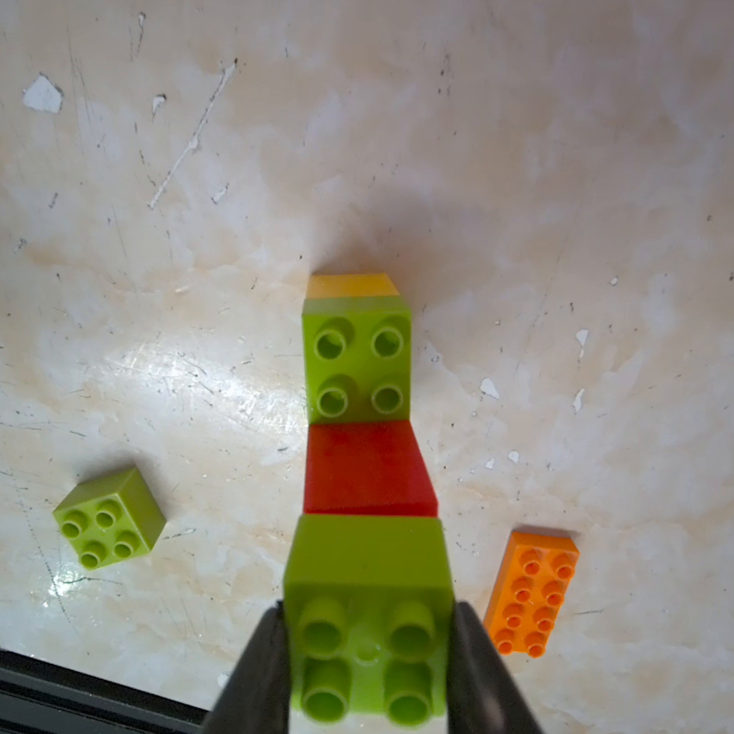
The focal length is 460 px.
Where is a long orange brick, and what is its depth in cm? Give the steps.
Position in the image: (530, 592)
Edges: (510, 654), (548, 535)
Size in pixels = √((548 − 510)² + (654 − 535)²) = 125 px
Real size ≈ 6.5 cm
Distance from the camera = focal length × real size ÷ size in pixels = 460 × 6.5 ÷ 125 = 23.9 cm
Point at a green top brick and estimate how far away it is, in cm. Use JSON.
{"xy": [367, 564], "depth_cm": 8.8}
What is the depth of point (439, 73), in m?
0.162
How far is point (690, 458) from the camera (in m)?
0.216
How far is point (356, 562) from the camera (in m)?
0.088
